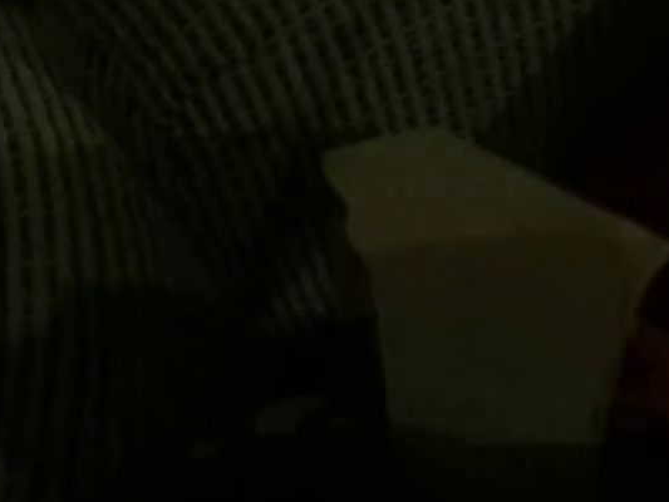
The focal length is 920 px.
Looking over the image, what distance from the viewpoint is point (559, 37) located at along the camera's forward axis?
0.230 meters

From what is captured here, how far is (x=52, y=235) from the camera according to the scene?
0.597 feet

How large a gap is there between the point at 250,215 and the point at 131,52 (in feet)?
0.159

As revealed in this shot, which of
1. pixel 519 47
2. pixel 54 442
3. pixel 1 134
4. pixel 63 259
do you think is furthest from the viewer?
pixel 519 47

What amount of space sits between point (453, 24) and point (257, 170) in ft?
0.187

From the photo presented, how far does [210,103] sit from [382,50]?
4.1 centimetres

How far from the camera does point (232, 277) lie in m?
0.229

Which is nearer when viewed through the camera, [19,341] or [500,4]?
[19,341]

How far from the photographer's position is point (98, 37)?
8.55 inches

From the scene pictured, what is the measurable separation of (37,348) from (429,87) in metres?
0.113

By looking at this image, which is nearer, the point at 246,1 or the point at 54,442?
the point at 54,442

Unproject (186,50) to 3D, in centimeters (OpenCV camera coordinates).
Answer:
(-3.3, -4.5, 20.6)

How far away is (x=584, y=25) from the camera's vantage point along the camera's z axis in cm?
23.0

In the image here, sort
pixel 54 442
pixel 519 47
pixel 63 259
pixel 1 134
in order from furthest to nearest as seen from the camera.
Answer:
pixel 519 47
pixel 1 134
pixel 63 259
pixel 54 442

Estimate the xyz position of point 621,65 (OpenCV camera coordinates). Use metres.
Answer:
(0.071, -0.046, 0.237)

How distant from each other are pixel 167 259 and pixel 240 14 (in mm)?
56

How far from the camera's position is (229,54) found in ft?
0.675

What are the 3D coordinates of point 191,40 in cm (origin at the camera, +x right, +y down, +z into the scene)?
(-3.2, -4.7, 20.5)

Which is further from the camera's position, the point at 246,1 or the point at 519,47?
the point at 519,47

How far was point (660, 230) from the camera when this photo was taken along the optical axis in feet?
0.767

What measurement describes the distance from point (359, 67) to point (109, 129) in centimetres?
6.2

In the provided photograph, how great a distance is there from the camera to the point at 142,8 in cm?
20.9

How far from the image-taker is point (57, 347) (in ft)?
0.536
